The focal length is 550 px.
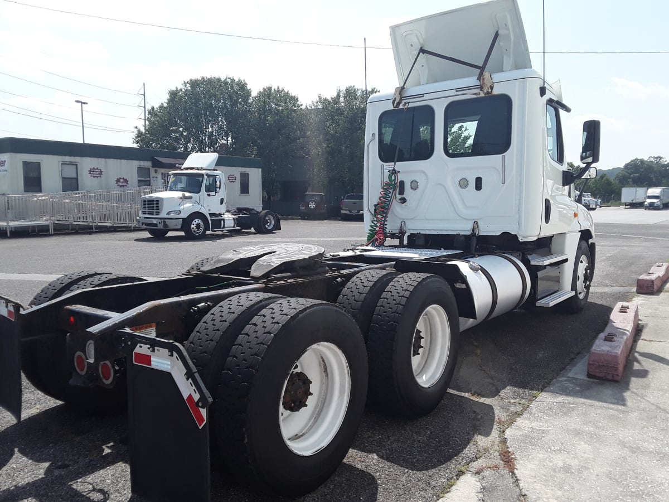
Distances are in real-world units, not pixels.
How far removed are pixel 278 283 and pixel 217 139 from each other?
150 feet

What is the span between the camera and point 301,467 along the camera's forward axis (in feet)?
9.01

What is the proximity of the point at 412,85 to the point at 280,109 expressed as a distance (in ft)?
132

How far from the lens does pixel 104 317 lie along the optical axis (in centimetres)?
293

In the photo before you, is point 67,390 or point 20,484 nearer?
point 20,484

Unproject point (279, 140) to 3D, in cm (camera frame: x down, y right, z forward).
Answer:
(-898, -450, 4462)

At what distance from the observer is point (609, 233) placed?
2291cm

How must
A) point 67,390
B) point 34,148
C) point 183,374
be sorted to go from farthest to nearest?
1. point 34,148
2. point 67,390
3. point 183,374

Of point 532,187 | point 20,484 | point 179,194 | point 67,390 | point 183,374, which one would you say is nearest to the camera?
point 183,374

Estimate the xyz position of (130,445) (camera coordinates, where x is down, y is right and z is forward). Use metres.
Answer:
(0.89, -0.93, 2.51)

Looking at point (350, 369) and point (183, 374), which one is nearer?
point (183, 374)

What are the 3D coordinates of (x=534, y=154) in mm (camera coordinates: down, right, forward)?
(-1028, 2131, 5844)

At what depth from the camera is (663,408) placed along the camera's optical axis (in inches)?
163

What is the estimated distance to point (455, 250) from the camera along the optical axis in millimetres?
6281

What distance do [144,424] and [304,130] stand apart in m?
43.5

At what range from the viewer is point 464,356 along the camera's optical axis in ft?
17.8

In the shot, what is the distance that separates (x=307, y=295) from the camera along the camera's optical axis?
3.98 metres

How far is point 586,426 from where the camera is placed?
3.79 m

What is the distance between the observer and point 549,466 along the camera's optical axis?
3227 millimetres

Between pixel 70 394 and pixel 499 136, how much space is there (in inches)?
185

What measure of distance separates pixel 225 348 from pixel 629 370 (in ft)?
13.4

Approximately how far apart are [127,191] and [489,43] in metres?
21.9

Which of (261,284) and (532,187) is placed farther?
(532,187)
